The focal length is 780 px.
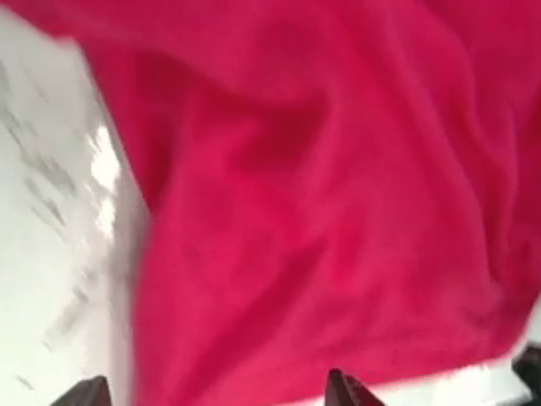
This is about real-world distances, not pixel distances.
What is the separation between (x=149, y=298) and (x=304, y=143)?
57mm

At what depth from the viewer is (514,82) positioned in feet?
0.749

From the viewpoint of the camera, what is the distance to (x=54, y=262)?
0.656 ft

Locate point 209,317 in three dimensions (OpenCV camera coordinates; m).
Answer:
(-0.018, 0.033, 0.218)

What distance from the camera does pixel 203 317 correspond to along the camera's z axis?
21.7 cm

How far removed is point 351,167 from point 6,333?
104 millimetres

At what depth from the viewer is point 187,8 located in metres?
0.169

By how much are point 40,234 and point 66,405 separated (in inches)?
3.15

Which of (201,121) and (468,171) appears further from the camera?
(468,171)

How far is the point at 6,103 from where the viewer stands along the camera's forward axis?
7.01 inches

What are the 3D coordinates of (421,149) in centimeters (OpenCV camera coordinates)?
(4.1, -1.4, 21.9)

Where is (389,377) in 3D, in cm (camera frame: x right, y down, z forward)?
(4.2, 6.2, 27.2)

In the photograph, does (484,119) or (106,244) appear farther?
(484,119)

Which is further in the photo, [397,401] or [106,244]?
[397,401]

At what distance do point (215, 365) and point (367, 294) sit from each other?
2.28 inches

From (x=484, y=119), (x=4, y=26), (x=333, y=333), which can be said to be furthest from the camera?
(x=333, y=333)

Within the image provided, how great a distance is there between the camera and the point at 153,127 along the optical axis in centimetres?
18.9

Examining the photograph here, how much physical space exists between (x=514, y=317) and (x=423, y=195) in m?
0.077

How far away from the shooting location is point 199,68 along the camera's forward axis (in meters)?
0.179

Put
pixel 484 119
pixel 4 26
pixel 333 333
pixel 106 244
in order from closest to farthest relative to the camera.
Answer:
pixel 4 26 < pixel 106 244 < pixel 484 119 < pixel 333 333

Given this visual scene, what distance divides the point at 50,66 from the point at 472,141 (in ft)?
0.382

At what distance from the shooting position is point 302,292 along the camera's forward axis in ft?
0.770

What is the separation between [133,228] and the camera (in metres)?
0.207
